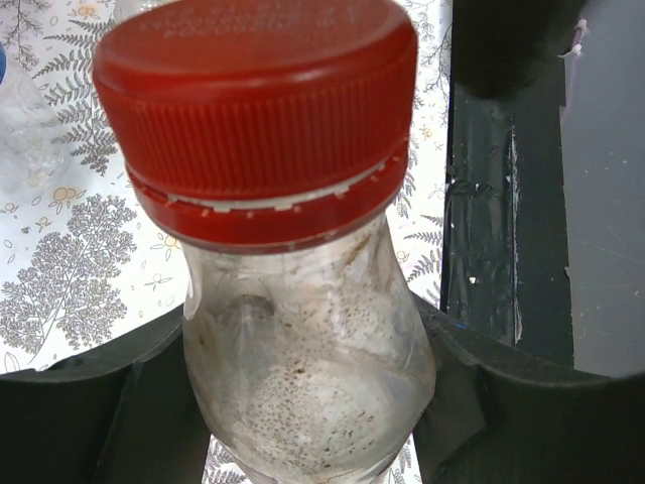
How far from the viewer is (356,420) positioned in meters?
0.082

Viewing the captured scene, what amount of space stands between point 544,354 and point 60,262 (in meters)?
0.407

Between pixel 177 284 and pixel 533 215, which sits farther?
pixel 533 215

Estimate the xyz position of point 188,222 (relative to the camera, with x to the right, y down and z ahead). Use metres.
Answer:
(-0.020, -0.004, 0.062)

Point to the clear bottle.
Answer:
[307,344]

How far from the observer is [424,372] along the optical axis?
91mm

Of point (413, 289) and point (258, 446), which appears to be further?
point (413, 289)

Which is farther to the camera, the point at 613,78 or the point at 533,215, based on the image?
the point at 613,78

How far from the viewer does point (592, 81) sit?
0.436 m

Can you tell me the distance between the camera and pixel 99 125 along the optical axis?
13.20 inches

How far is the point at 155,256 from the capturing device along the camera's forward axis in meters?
0.314

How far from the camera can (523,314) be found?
0.349 meters

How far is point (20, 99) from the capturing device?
271 mm

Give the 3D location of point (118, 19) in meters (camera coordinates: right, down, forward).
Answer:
(-0.183, -0.211, 0.365)

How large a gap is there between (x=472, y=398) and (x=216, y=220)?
58 mm

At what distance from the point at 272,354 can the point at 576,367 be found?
369 mm

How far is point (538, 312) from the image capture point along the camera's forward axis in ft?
1.152

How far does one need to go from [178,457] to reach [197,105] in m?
0.084
